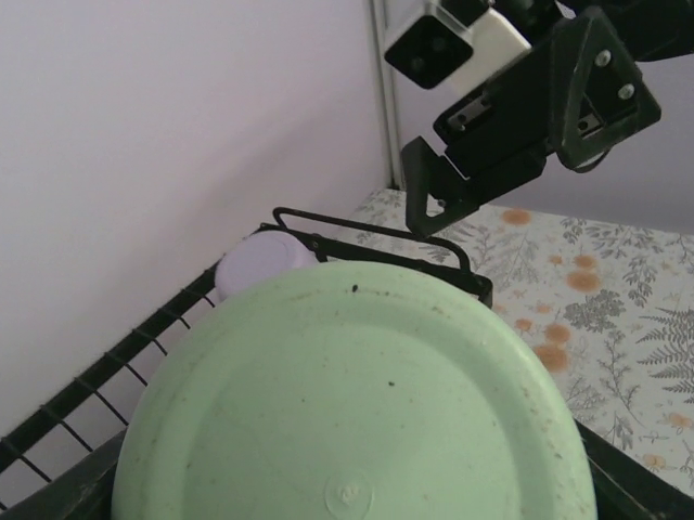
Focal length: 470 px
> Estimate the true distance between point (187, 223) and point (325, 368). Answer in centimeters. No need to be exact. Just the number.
51
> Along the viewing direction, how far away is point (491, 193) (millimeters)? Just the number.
319
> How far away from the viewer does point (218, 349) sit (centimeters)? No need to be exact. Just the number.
7
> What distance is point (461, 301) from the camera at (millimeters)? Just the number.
66
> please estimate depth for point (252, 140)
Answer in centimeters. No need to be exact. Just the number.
59
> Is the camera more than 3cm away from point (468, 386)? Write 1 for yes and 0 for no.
1
